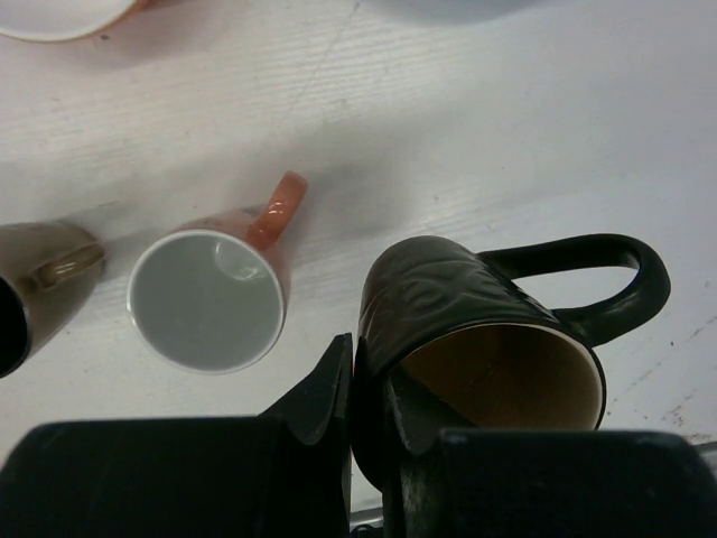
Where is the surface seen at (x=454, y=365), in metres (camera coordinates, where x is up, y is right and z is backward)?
(-0.031, 0.030, -0.150)

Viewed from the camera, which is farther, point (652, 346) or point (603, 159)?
point (652, 346)

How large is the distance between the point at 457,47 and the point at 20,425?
0.381 m

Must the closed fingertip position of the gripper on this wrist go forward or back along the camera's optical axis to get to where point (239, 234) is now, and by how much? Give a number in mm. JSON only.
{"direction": "forward", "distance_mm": 36}

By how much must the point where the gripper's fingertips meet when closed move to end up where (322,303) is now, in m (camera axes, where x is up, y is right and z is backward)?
(0.000, -0.028, -0.136)

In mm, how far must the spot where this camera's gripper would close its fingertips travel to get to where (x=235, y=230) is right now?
78

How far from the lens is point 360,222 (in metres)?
0.267

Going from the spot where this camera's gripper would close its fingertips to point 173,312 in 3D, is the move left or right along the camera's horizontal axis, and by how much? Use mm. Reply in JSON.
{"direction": "left", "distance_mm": 90}

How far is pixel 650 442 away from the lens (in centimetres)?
3.3

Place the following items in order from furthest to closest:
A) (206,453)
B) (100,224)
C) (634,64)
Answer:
(100,224) → (634,64) → (206,453)

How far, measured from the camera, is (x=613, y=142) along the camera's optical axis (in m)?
0.256

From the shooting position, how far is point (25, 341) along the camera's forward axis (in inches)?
7.67

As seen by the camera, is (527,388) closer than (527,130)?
Yes

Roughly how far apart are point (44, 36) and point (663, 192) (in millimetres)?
329

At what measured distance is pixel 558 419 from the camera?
128 mm

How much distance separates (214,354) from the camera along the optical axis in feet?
0.673

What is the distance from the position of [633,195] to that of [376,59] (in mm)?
175

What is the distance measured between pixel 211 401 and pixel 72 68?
0.716ft

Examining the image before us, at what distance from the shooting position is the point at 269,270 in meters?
0.184

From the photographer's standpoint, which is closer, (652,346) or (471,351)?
(471,351)

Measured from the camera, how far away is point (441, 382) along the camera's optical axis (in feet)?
0.484

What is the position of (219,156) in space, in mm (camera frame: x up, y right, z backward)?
(68, -85, -250)

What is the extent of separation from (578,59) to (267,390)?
0.280m

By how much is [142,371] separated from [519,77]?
0.983 feet

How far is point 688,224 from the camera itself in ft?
0.906

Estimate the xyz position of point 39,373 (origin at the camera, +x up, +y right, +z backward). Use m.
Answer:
(-0.066, -0.223, -0.296)

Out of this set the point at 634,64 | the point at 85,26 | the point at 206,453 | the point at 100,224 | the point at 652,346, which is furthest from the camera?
the point at 652,346
